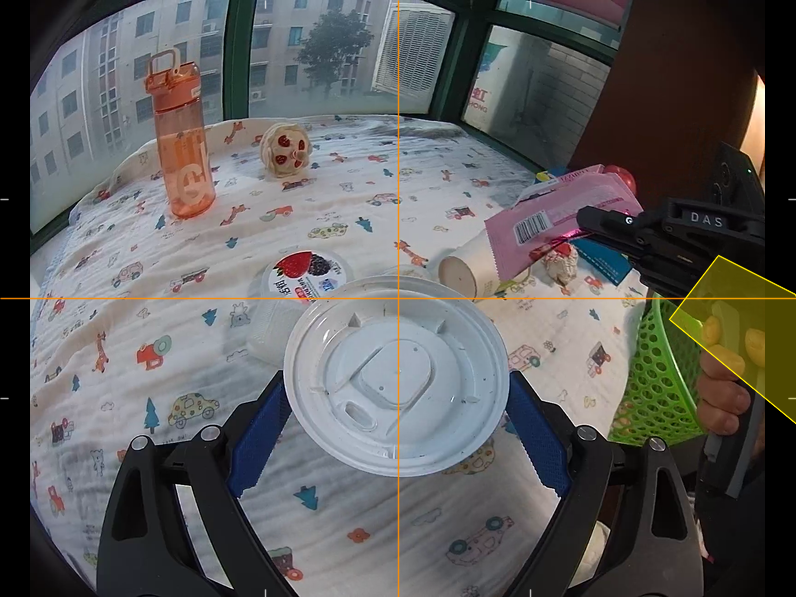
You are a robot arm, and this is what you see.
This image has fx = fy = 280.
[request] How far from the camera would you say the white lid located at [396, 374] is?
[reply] 10.9 centimetres
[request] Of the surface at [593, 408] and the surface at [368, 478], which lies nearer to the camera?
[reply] The surface at [368, 478]
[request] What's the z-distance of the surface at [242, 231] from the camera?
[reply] 30.3 centimetres
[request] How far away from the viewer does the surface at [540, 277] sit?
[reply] 35.0 centimetres
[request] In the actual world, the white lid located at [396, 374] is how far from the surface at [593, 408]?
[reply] 24.9 centimetres
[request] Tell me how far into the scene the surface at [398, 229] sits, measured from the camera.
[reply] 35.7 centimetres
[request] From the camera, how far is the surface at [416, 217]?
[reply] 38.3 centimetres
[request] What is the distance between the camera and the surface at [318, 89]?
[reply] 51.9 centimetres
